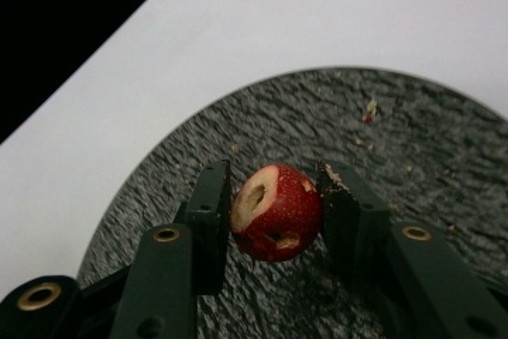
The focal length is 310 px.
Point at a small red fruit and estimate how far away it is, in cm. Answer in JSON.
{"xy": [278, 212], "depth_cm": 8.8}
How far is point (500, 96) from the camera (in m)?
0.144
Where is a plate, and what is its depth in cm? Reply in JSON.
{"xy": [449, 163], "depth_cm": 11.9}
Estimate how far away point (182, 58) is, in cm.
30.7
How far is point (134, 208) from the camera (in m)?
0.179
